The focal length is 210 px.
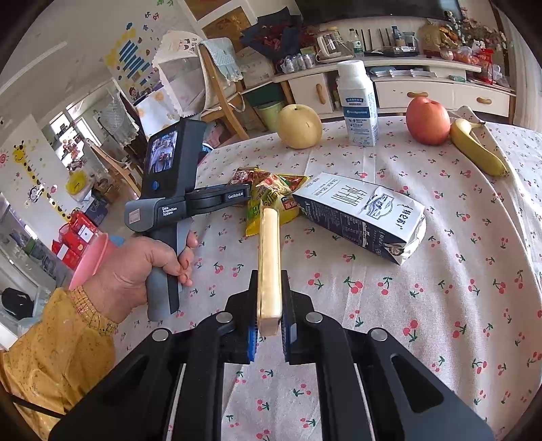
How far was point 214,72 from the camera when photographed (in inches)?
39.94

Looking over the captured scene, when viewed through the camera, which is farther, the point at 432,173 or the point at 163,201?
the point at 432,173

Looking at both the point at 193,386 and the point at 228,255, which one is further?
the point at 228,255

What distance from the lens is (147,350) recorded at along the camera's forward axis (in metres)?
0.050

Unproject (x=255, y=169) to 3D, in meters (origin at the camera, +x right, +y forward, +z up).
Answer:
(-0.025, 0.305, 0.083)

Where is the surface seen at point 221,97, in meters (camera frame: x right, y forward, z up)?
(-0.334, 1.157, 0.833)

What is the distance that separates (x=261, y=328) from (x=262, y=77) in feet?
5.340

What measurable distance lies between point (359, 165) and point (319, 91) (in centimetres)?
116.5

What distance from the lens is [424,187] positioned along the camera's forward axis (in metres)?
0.198

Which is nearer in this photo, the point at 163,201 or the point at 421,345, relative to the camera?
the point at 421,345

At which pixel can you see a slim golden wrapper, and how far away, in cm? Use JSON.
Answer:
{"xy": [269, 265], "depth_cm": 9.2}

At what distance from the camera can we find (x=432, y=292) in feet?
0.424

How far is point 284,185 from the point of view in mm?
261

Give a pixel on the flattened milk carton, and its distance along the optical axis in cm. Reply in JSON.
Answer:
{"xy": [362, 214], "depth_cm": 16.9}

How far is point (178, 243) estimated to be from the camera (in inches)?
8.18

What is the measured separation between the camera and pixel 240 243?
256 mm

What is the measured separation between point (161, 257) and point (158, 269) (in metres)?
0.019

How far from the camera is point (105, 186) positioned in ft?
8.516

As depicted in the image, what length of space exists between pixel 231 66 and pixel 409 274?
151.3 centimetres
